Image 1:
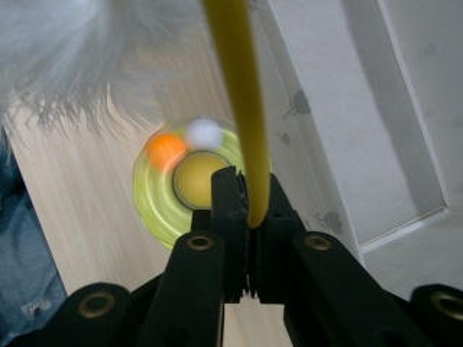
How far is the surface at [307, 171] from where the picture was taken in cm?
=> 25.7 centimetres
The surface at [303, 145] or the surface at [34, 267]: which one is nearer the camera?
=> the surface at [303, 145]
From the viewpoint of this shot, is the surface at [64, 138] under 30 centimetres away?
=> no
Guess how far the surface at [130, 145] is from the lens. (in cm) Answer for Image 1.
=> 39.2 centimetres
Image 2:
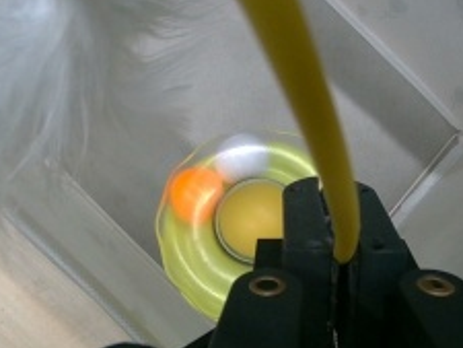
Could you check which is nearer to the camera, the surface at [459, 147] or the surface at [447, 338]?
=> the surface at [447, 338]
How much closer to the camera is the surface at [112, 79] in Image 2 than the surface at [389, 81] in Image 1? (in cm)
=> 8.1 centimetres
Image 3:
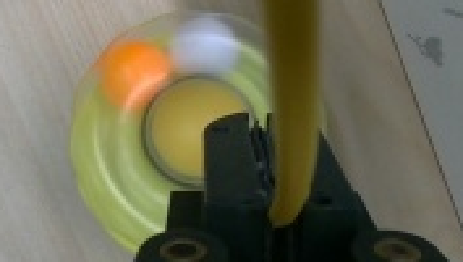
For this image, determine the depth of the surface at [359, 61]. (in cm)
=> 25.2 centimetres
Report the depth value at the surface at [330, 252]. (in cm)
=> 8.0 centimetres
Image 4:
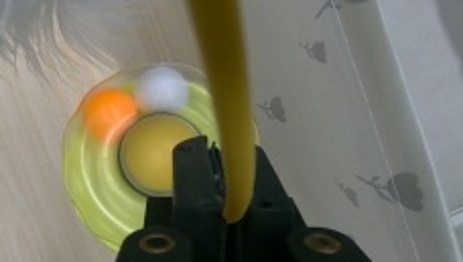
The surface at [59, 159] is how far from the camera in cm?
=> 33.6 centimetres
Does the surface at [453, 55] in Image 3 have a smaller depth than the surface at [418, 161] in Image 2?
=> yes
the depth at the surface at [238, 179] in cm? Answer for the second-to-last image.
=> 8.9 centimetres
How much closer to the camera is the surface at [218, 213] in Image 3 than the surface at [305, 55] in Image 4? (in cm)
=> 16.4 centimetres
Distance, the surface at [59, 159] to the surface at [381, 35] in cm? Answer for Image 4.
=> 25.1 centimetres
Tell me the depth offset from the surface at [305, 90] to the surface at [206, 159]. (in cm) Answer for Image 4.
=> -15.3 centimetres
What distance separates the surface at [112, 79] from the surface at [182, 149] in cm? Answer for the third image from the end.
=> 8.2 centimetres
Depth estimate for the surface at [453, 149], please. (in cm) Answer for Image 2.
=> 37.8 centimetres
